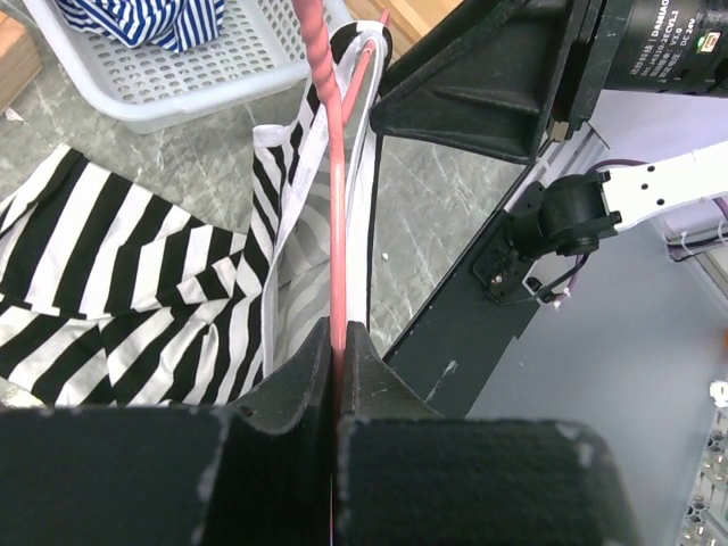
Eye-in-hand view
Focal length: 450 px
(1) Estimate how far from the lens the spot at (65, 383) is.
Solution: 35.1 centimeters, roughly.
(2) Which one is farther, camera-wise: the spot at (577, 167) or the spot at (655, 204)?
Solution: the spot at (577, 167)
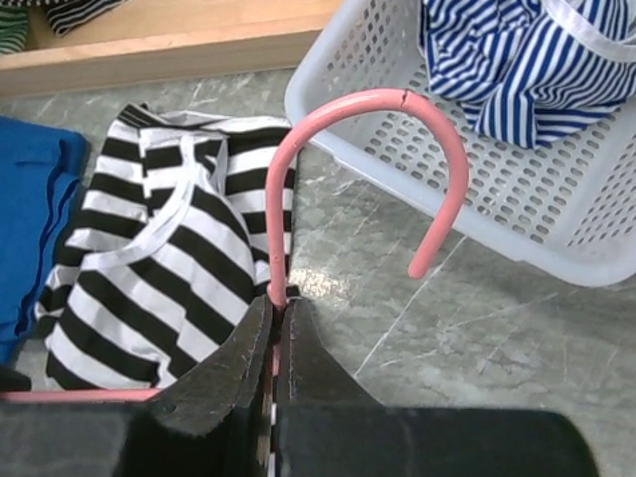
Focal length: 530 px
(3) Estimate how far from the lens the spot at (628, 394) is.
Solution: 39.6 centimeters, roughly.
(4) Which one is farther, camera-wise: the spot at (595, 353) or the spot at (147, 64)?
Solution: the spot at (147, 64)
